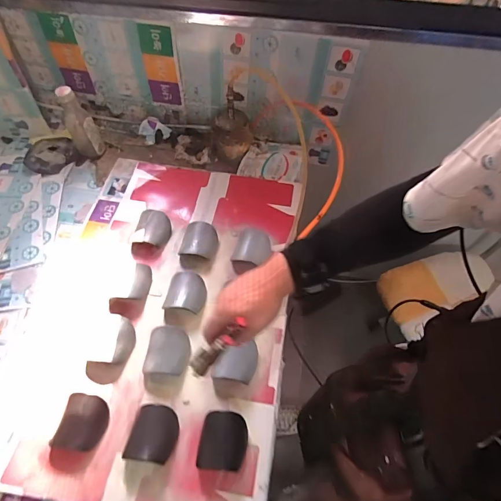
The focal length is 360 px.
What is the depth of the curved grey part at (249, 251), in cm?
85.7
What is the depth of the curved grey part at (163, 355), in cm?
71.1
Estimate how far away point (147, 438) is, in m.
0.615
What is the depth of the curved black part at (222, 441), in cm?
63.2
